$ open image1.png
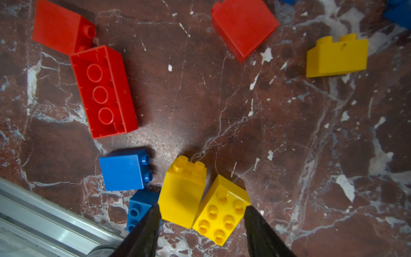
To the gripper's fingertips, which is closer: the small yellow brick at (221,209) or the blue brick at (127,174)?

The small yellow brick.

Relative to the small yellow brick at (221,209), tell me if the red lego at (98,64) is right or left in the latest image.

Left.

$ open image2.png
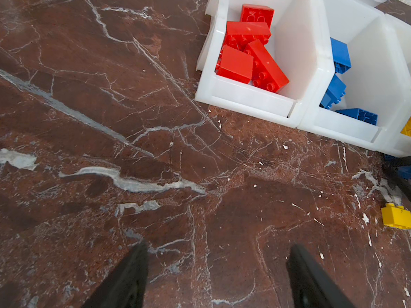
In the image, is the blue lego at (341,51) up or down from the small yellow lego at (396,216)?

Up.

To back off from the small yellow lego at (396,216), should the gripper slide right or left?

Left.

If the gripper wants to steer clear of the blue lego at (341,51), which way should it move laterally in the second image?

Left.

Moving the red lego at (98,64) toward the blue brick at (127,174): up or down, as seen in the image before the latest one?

Down.

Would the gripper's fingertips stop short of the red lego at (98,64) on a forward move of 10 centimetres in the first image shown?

No.

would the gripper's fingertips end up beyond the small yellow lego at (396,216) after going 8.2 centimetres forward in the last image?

No.

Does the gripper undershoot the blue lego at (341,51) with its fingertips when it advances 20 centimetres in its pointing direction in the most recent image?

Yes.

